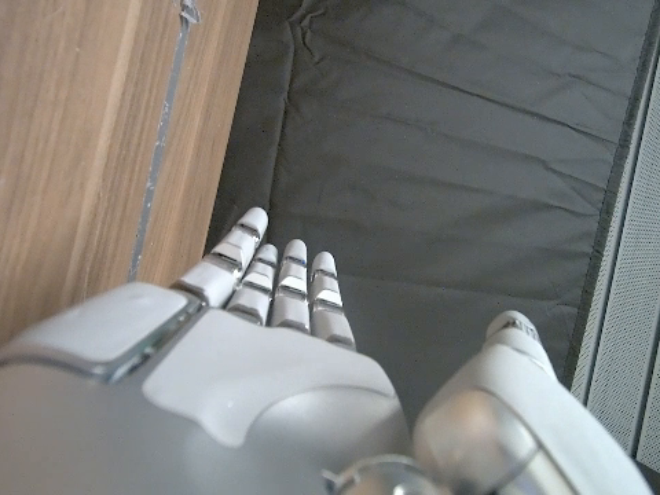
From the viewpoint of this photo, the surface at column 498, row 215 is 65.9 cm away.
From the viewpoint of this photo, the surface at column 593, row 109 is 69.0 cm away.
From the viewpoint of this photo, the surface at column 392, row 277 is 61.9 cm away.
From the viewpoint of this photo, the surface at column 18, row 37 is 13.0 cm away.
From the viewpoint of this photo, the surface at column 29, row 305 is 16.3 cm away.
